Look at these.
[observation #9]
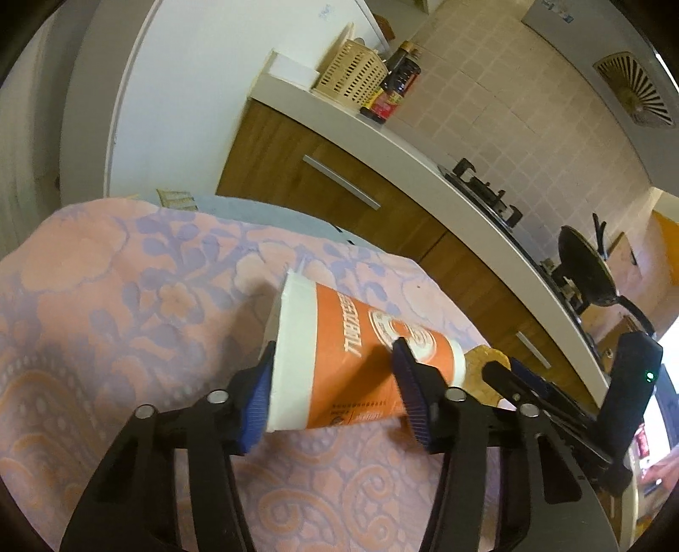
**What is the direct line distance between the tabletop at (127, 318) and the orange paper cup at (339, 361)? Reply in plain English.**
The tabletop at (127, 318) and the orange paper cup at (339, 361) sit about 11.8 cm from each other.

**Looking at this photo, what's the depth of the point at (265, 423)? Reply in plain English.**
Seen from the camera, the point at (265, 423) lies at a depth of 8.4 cm.

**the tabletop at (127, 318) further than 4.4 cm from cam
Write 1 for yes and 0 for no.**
1

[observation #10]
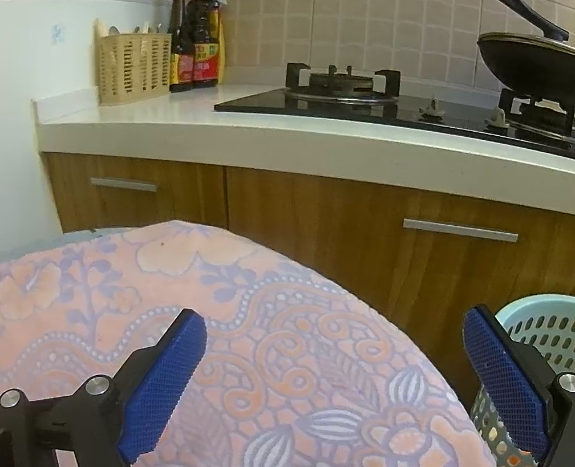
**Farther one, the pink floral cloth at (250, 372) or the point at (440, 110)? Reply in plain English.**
Of the pink floral cloth at (250, 372) and the point at (440, 110), the camera is farther from the point at (440, 110).

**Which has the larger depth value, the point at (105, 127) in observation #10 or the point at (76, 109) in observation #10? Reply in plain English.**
Of the point at (105, 127) in observation #10 and the point at (76, 109) in observation #10, the more remote from the camera is the point at (76, 109) in observation #10.

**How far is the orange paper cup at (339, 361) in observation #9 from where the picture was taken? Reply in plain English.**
The range from the camera to the orange paper cup at (339, 361) in observation #9 is 10.8 cm.

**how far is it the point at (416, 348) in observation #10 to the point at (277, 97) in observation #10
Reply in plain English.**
The direct distance between the point at (416, 348) in observation #10 and the point at (277, 97) in observation #10 works out to 48.1 cm.

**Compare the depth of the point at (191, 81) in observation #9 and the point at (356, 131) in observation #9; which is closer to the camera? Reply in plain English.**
Comparing the point at (191, 81) in observation #9 with the point at (356, 131) in observation #9, the nearer to the camera is the point at (191, 81) in observation #9.

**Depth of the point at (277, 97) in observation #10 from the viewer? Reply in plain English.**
The picture puts the point at (277, 97) in observation #10 at a depth of 57.8 cm.

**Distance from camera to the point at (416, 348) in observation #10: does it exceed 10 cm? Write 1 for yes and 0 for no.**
1

